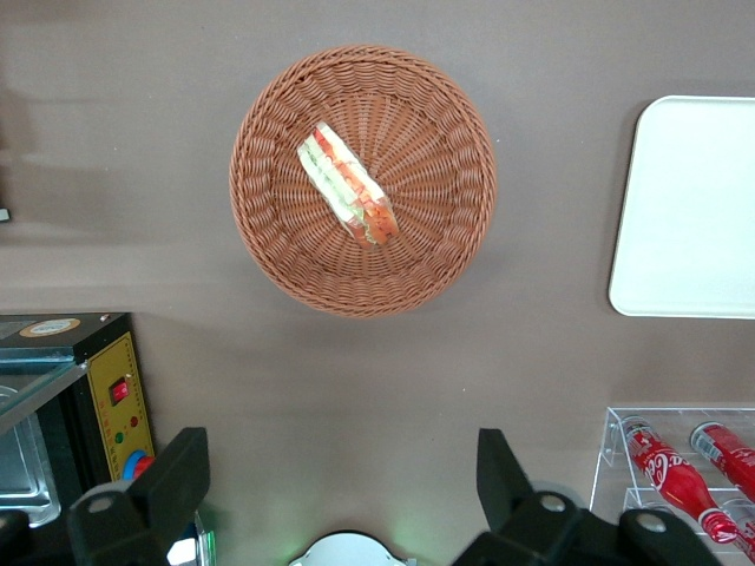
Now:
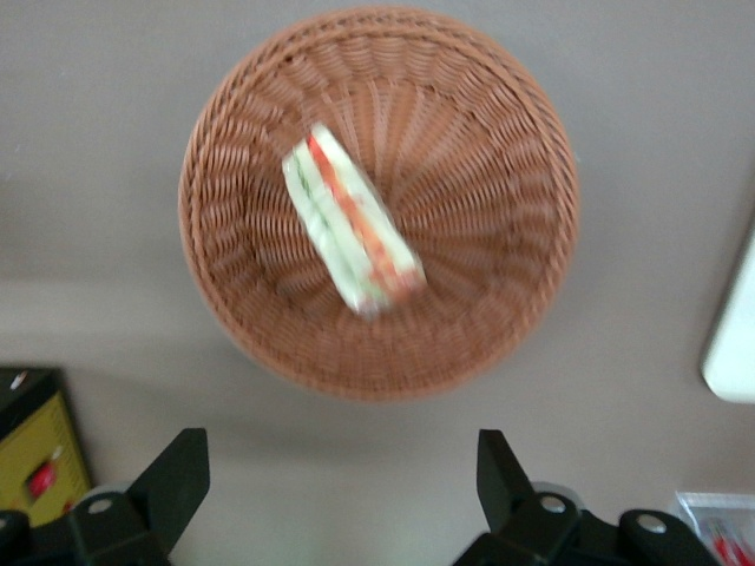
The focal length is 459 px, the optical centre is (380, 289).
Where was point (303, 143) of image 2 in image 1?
[311, 134]
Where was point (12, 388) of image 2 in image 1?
[101, 320]
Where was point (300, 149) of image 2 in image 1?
[308, 138]
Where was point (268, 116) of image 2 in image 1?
[287, 117]
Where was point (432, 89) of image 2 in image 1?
[395, 96]
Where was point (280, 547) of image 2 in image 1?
[295, 466]
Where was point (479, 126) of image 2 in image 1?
[428, 120]
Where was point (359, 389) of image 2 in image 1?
[353, 307]
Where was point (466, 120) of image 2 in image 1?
[419, 116]
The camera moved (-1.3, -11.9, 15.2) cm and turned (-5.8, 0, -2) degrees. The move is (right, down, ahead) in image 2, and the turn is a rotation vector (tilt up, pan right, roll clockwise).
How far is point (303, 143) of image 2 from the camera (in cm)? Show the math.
In image 1: (311, 134)
Lens distortion: small
With the camera's turn undone = (311, 134) rotated by (5.8, 0, 2) degrees = (315, 78)
Parallax in y = 78 − 143 = -65 px
Pixels from centre = 78 − 289 = -211 px
Depth = (focal length × move down − pixels from centre × move ahead) / parallax = (459 × (-11.9) − (-211) × 15.2) / (-65) = (-5462.1 − (-3207.2)) / (-65) = -2254.9 / (-65) = 34.7 cm
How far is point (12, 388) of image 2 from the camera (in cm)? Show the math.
In image 1: (101, 320)
Lens distortion: small
With the camera's turn undone = (101, 320) rotated by (5.8, 0, 2) degrees = (101, 264)
Parallax in y = 264 − 388 = -124 px
Pixels from centre = 264 − 289 = -25 px
Depth = (focal length × move down − pixels from centre × move ahead) / parallax = (459 × (-11.9) − (-25) × 15.2) / (-124) = (-5462.1 − (-380)) / (-124) = -5082.1 / (-124) = 41.0 cm
